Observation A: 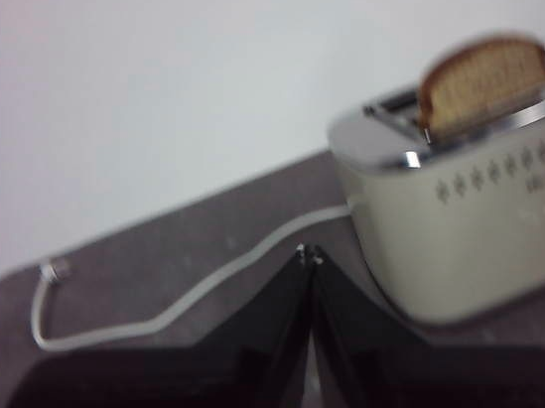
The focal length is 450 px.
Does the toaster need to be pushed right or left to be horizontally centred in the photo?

left

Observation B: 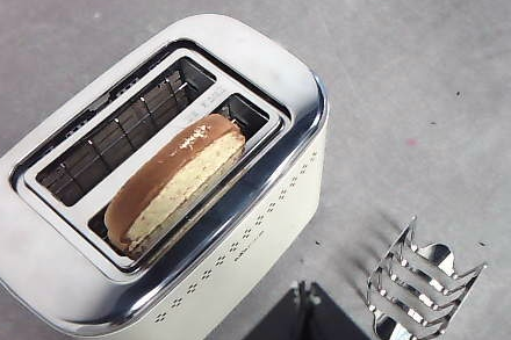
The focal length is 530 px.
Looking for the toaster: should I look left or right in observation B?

left

